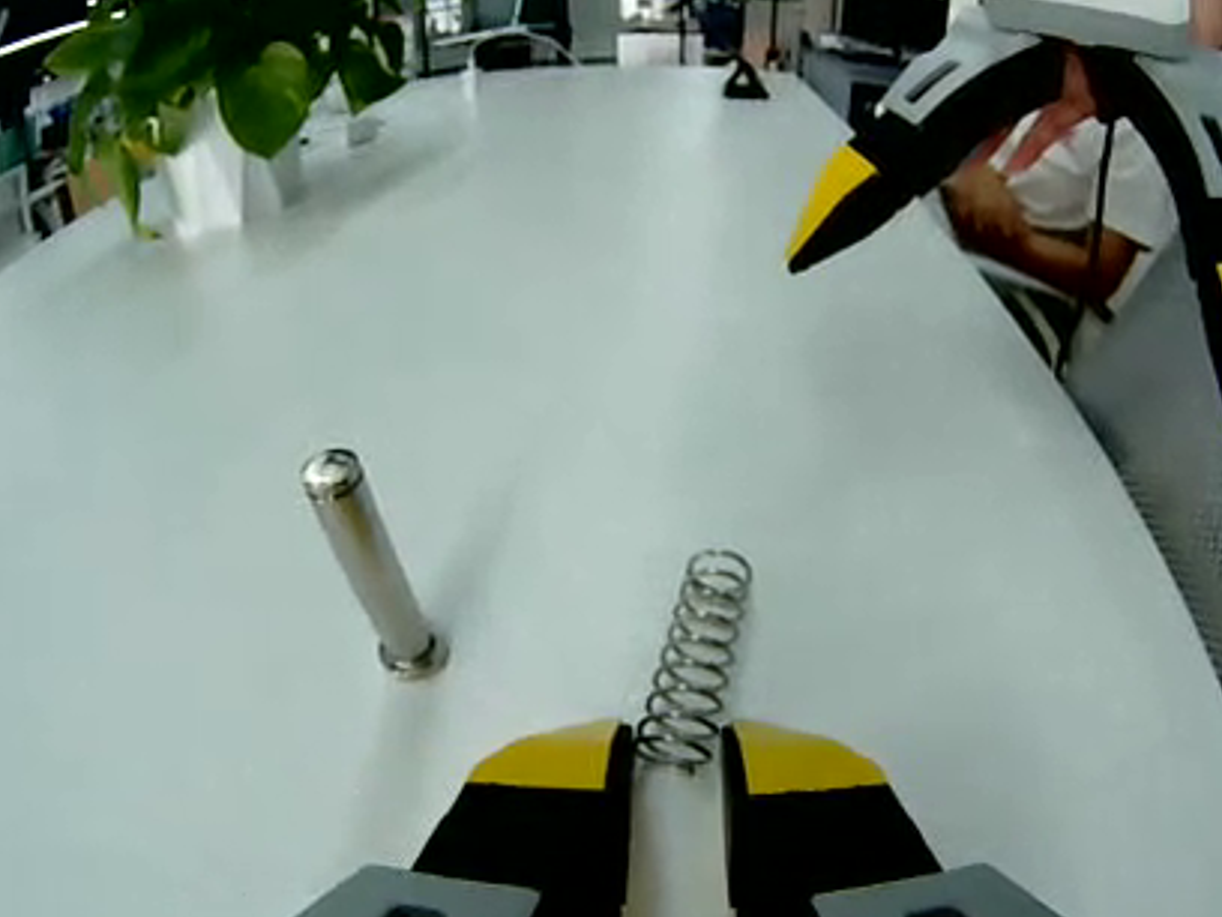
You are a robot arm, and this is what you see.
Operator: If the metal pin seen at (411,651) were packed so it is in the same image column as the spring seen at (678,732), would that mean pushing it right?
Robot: yes
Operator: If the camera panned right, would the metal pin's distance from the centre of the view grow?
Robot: yes
